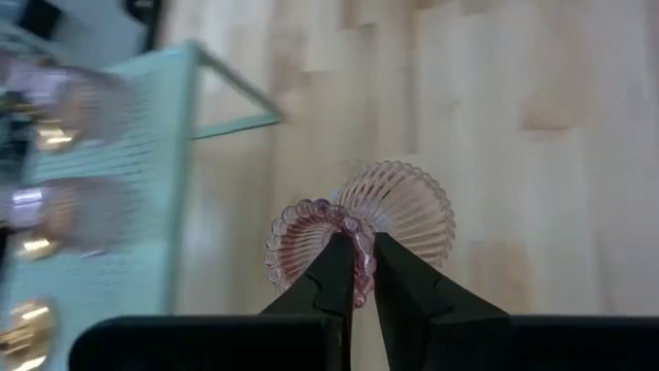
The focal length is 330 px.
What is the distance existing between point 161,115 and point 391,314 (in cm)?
25.9

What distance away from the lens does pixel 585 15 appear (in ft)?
0.93

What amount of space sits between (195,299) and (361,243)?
348 millimetres

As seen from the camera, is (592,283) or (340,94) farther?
(340,94)

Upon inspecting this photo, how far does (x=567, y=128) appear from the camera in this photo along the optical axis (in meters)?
0.27

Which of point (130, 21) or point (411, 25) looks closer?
point (411, 25)

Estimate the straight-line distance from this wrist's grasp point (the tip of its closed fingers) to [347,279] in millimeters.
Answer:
38

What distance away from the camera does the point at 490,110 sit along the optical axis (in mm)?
300

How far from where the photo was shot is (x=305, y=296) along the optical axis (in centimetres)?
6.5

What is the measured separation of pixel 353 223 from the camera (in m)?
0.11

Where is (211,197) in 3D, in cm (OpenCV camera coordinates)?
(-14.9, 1.0, 41.1)

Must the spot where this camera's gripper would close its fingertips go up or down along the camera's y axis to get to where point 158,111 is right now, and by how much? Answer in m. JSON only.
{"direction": "up", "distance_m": 0.082}

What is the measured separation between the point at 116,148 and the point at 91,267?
10.0 centimetres

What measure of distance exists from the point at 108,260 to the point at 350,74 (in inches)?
11.34

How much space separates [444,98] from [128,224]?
11.69 inches

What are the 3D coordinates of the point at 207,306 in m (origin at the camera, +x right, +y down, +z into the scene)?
(-0.142, 0.134, 0.378)

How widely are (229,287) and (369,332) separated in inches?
6.54

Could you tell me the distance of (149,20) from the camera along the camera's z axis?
526 millimetres

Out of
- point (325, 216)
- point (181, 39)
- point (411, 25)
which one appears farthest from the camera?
point (181, 39)

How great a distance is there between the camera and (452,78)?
320 mm

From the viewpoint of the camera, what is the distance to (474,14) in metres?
0.32

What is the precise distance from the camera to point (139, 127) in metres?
0.28

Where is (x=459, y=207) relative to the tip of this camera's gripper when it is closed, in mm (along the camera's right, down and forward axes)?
(102, -3, 184)

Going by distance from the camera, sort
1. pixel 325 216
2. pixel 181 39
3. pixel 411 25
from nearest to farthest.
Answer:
pixel 325 216, pixel 411 25, pixel 181 39

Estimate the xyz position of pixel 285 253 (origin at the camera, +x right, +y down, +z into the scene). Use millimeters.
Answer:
(-17, 24, 123)

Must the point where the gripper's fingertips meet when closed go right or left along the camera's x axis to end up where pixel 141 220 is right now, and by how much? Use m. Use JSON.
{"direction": "left", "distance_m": 0.156}

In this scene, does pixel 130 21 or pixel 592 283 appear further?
pixel 130 21
